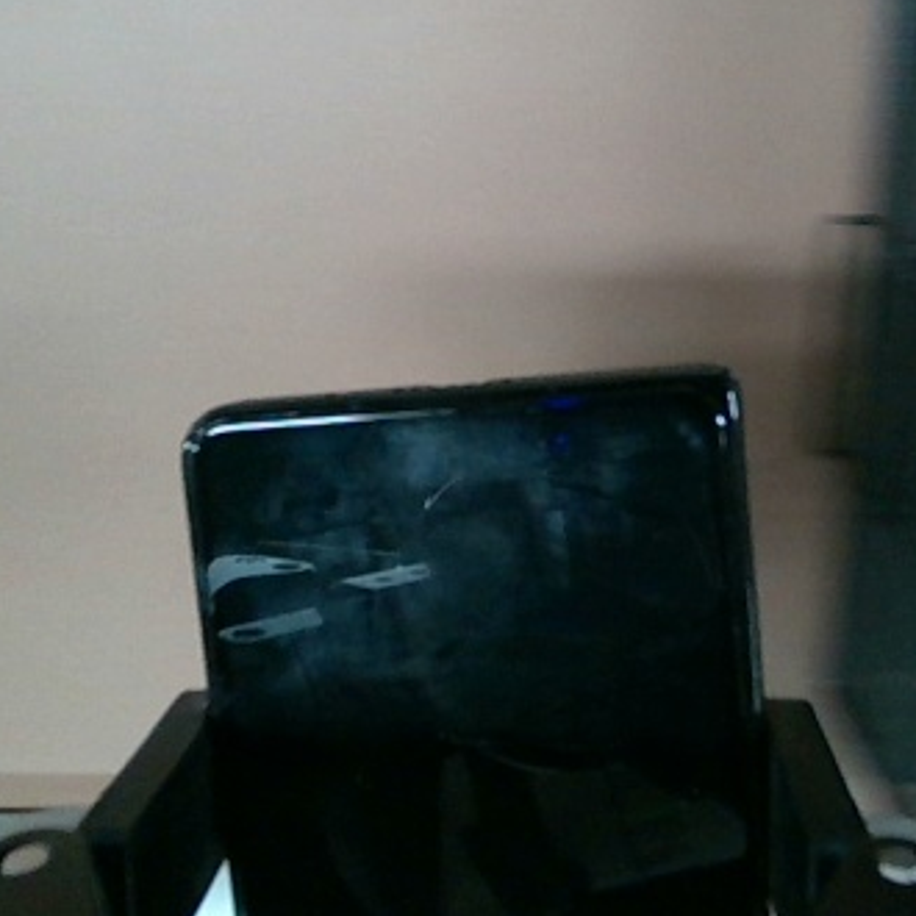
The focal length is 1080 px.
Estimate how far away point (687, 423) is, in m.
0.134
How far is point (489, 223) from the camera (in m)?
0.380
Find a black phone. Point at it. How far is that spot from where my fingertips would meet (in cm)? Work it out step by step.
Where the fingertips would meet: at (505, 739), depth ≈ 16.4 cm
Black phone: at (478, 592), depth ≈ 13.6 cm
Forward = object depth - fingertip depth = 13.6 - 16.4 = -2.8 cm
Right of the fingertips ≈ -0.2 cm
Down from the fingertips ≈ -2.9 cm
Total distance = sqrt(forward^2 + right^2 + down^2) = sqrt((-2.8)^2 + (-0.2)^2 + (-2.9)^2) = 4.0 cm
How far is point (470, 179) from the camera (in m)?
0.376
